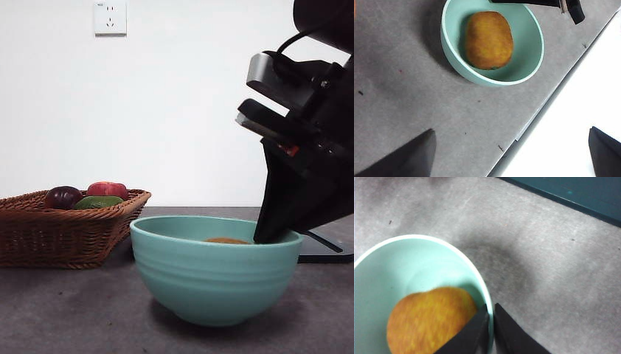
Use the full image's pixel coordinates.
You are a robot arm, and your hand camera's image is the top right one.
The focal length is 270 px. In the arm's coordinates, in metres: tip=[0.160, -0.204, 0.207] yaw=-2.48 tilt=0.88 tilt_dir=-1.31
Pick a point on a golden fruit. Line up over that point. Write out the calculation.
Golden fruit: pixel (489, 40)
Going straight down, the gripper lands at: (435, 169)
Offset right in the image: about 0.035 m
Offset up in the image: about 0.133 m
Image right, in the arm's axes = (cos(yaw), sin(yaw)) = (cos(-2.48), sin(-2.48)) = (-0.789, -0.614)
Image up, in the arm's axes = (-sin(yaw), cos(yaw)) = (0.614, -0.789)
Move = offset right * image right + offset up * image up = 0.035 * (-0.789, -0.614) + 0.133 * (0.614, -0.789) = (0.054, -0.126) m
Target = tip + move = (0.160, -0.204) + (0.054, -0.126) = (0.214, -0.330) m
Length of the move = sqrt(0.054^2 + (-0.126)^2) = 0.137 m
Lined up to begin with (within 0.02 m)? 0.137 >= 0.02, so no
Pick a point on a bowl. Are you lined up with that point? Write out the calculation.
Bowl: pixel (455, 54)
Going straight down, the gripper lands at: (435, 169)
Offset right in the image: about -0.004 m
Offset up in the image: about 0.101 m
Image right, in the arm's axes = (cos(yaw), sin(yaw)) = (cos(-2.48), sin(-2.48)) = (-0.789, -0.614)
Image up, in the arm's axes = (-sin(yaw), cos(yaw)) = (0.614, -0.789)
Move = offset right * image right + offset up * image up = -0.004 * (-0.789, -0.614) + 0.101 * (0.614, -0.789) = (0.065, -0.077) m
Target = tip + move = (0.160, -0.204) + (0.065, -0.077) = (0.225, -0.281) m
Length of the move = sqrt(0.065^2 + (-0.077)^2) = 0.101 m
Lined up (within 0.02 m)? 0.101 >= 0.02, so no
